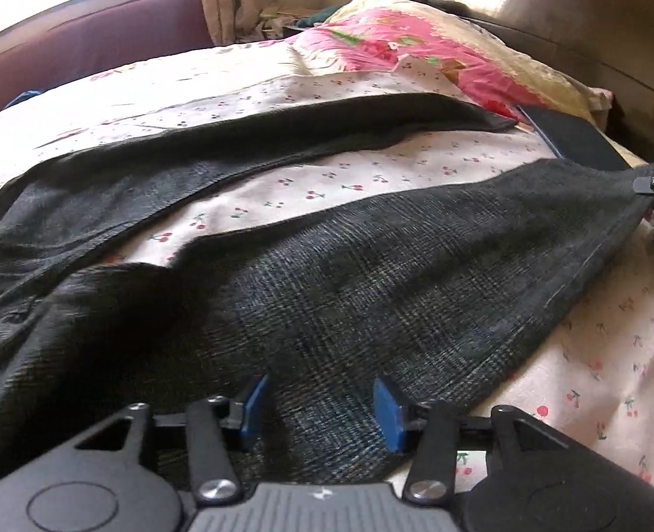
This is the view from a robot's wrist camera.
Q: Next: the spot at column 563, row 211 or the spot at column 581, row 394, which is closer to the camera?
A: The spot at column 581, row 394.
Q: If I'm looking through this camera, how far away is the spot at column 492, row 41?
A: Roughly 620 millimeters from the viewpoint.
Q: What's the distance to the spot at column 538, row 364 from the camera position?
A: Maybe 166 millimeters.
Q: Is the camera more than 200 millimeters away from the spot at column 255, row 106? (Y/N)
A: Y
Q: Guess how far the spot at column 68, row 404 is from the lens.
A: Estimated at 121 millimeters.
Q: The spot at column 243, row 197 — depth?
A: It's about 269 millimeters away.
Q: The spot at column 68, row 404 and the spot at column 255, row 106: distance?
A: I'd say 442 millimeters.
